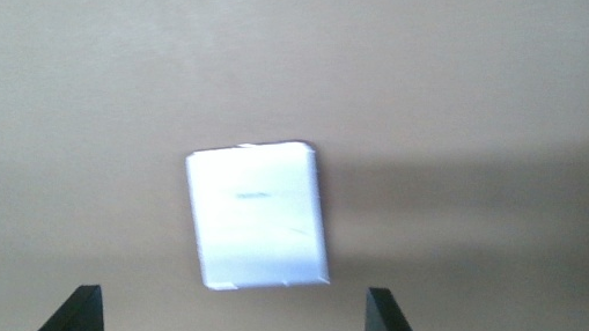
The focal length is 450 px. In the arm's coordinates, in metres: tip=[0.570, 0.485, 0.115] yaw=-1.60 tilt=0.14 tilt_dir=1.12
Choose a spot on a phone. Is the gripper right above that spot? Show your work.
Phone: pixel (257, 214)
Spot straight below the gripper: (271, 223)
Gap right in the picture ≈ -0.008 m
Gap up in the picture ≈ 0.005 m
Picture right, in the arm's axes = (cos(yaw), sin(yaw)) = (cos(-1.60), sin(-1.60)) = (-0.029, -1.000)
Picture up, in the arm's axes = (-sin(yaw), cos(yaw)) = (1.000, -0.029)
Move = gap right · picture right + gap up · picture up = -0.008 · (-0.029, -1.000) + 0.005 · (1.000, -0.029) = (0.005, 0.008) m
New position = tip + move = (0.570, 0.485) + (0.005, 0.008) = (0.575, 0.493) m
Length of the move = √(0.005² + 0.008²) = 0.009 m
Lined up (within 0.02 m)? 0.009 < 0.02, so yes
